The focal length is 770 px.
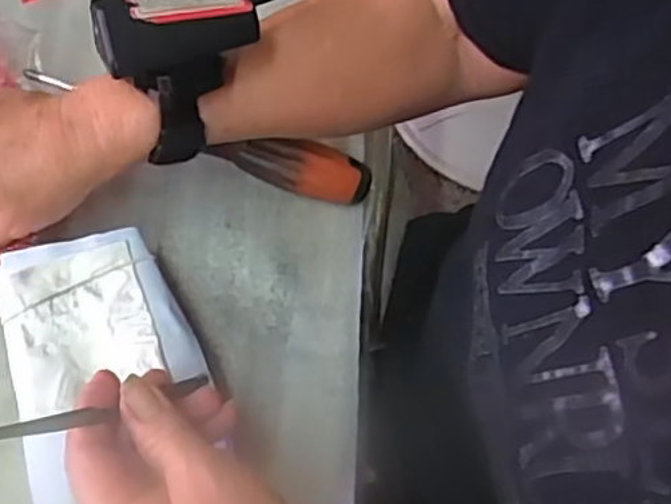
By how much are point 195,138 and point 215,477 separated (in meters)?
0.167

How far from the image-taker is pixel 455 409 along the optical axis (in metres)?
0.348

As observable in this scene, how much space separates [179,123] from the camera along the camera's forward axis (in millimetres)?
353

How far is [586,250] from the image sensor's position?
265 mm

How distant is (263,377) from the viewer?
412mm

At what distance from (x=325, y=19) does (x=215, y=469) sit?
8.44 inches

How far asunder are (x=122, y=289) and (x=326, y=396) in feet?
0.401

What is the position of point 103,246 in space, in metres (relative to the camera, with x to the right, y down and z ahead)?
(-0.118, -0.003, 0.376)

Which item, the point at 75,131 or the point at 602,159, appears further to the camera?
the point at 75,131

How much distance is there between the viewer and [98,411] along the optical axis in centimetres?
29.0

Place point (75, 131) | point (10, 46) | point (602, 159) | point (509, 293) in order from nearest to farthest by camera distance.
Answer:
point (602, 159) < point (509, 293) < point (75, 131) < point (10, 46)

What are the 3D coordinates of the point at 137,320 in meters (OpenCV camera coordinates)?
(-0.097, 0.033, 0.366)

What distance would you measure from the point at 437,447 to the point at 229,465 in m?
0.139

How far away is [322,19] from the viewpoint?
0.369 meters

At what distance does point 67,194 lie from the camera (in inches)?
13.96

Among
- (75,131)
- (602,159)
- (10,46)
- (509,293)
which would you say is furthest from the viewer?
(10,46)

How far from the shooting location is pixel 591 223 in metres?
0.263

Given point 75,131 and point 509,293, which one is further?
point 75,131

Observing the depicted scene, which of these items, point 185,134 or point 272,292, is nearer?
point 185,134

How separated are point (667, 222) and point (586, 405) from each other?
6.4cm

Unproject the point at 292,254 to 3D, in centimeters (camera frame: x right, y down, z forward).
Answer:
(-2.6, 0.1, 43.9)

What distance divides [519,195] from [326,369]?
163 mm

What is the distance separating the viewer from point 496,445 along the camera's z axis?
0.304 metres
